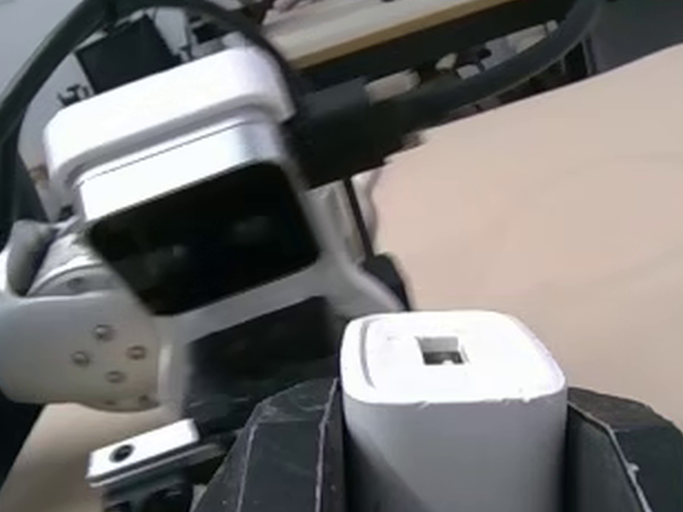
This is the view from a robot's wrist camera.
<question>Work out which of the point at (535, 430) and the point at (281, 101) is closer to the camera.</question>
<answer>The point at (535, 430).</answer>
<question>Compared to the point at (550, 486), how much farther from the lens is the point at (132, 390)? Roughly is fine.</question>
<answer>Roughly 8 in farther from the camera.</answer>
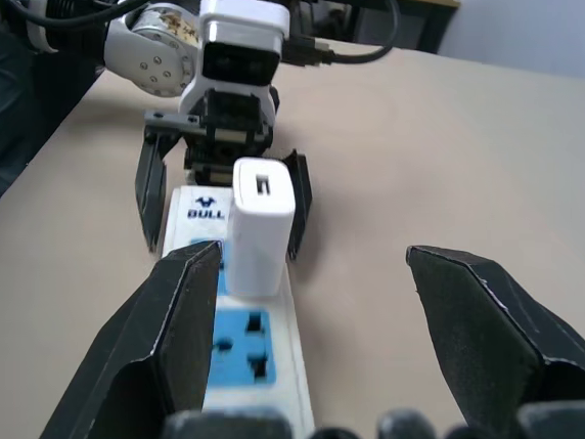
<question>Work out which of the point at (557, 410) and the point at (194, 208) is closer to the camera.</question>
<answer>The point at (557, 410).</answer>
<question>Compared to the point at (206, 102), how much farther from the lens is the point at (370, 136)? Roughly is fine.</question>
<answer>Roughly 6 in farther from the camera.</answer>
